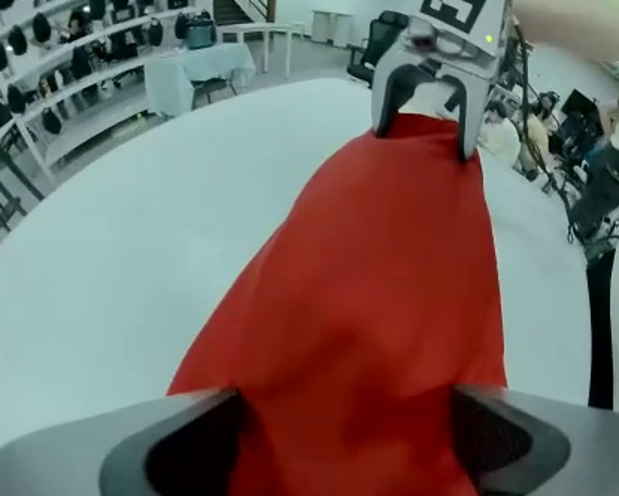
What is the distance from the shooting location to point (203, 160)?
25.0cm

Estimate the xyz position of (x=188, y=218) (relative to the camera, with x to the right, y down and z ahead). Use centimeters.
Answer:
(-10.7, -2.7, 19.6)

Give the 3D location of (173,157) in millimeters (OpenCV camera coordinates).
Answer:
(-163, -108, 253)

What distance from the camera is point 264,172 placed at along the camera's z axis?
238 mm

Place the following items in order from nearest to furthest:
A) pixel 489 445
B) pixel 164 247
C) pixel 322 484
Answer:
1. pixel 489 445
2. pixel 322 484
3. pixel 164 247

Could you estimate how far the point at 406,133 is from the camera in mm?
252

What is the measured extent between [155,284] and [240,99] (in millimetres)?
344

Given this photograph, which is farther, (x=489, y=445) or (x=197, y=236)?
(x=197, y=236)

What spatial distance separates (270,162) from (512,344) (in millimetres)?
300

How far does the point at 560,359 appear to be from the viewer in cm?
11.6

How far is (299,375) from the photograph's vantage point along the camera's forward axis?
100mm

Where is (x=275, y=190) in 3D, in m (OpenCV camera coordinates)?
(-0.034, -0.056, 0.221)

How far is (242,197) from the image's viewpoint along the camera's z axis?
213mm

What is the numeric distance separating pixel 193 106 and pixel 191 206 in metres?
1.925

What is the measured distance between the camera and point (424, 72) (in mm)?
199

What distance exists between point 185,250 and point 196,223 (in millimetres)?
28

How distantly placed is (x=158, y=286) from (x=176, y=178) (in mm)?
127

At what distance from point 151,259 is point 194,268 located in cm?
4.2

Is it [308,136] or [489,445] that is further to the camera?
[308,136]

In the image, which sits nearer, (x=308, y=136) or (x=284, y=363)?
(x=284, y=363)

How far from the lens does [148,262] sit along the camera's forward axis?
0.169 m

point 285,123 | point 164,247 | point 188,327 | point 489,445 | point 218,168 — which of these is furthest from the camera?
point 285,123

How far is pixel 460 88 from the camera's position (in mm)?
175
